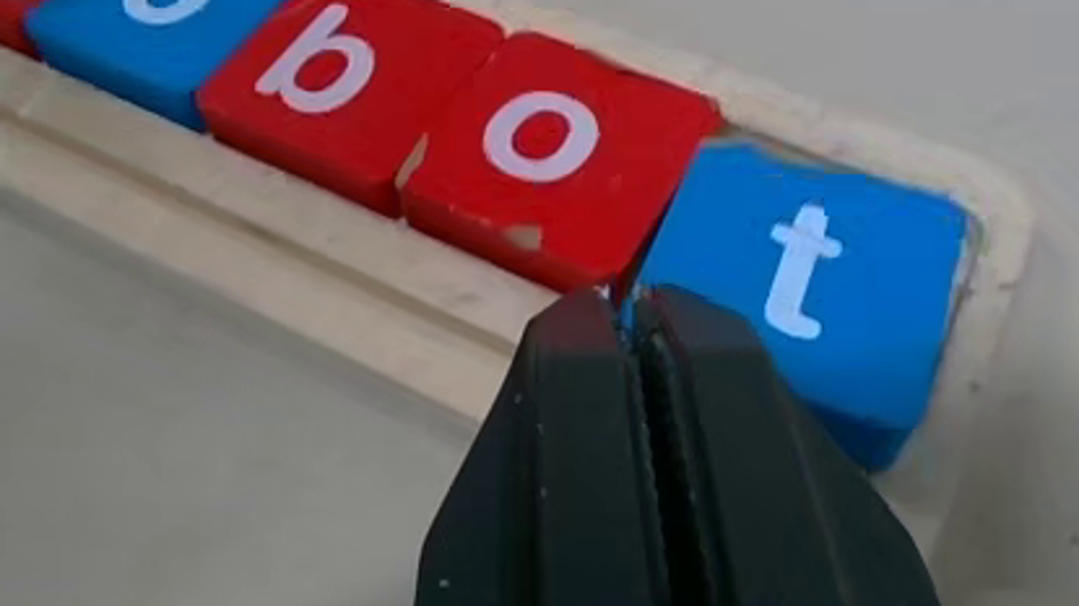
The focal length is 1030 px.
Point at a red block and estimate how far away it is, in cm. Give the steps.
Pixel: (552, 165)
Edges: (448, 110), (661, 207)
Size in pixels = sqrt((661 - 448)^2 + (207 - 110)^2) = 234 px
Actual size: about 3.0 cm
Depth = focal length * actual size / size in pixels = 1030 * 3.0 / 234 = 13.2 cm
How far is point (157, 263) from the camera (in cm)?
13.2
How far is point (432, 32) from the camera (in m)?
0.141
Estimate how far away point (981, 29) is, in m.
0.144
